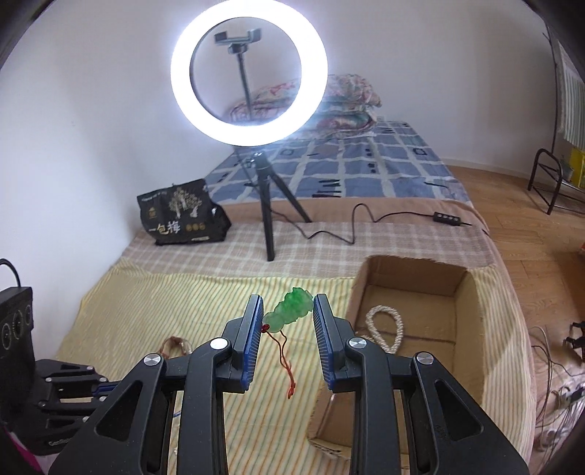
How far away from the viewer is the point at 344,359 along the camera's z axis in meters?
0.072

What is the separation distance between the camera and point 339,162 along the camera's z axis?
0.768 m

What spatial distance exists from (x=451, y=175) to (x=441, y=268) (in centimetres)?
53.8

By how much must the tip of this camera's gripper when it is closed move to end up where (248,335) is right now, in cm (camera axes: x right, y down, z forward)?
(-1.7, 0.1, -4.4)

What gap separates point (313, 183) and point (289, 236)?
273mm

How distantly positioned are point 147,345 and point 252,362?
1.187ft

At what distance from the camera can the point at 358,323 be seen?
0.286 m

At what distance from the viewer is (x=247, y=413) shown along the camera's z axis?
22.2cm

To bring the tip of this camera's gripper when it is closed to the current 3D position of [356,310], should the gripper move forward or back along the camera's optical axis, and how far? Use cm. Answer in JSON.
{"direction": "forward", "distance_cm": 16.0}

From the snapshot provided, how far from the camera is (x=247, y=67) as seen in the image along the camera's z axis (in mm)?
1157

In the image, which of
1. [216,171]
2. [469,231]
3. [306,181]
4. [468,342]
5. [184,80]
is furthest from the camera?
[216,171]

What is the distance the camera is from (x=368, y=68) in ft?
3.379

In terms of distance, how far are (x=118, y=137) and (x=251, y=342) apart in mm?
745

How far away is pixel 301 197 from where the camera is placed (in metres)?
0.608

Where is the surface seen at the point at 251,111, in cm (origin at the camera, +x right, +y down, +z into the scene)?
(-5.9, -21.0, 31.1)

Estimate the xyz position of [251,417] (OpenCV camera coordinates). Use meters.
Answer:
(-0.046, 0.218, 0.217)

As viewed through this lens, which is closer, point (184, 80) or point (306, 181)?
point (184, 80)

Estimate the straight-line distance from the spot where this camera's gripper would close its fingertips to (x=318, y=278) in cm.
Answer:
24.6

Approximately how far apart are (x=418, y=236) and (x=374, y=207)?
0.133m

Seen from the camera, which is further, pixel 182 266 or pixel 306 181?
pixel 306 181

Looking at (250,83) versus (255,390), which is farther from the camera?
(250,83)

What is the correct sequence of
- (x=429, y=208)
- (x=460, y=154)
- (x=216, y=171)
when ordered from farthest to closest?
(x=460, y=154), (x=216, y=171), (x=429, y=208)

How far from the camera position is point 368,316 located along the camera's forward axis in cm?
28.2

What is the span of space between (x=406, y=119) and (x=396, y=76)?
11.94 inches

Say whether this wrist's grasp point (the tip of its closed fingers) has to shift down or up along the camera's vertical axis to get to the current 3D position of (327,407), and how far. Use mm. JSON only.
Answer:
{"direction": "down", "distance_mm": 150}

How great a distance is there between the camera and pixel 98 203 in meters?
0.465

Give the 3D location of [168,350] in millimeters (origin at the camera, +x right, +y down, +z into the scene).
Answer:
(-196, 176, 301)
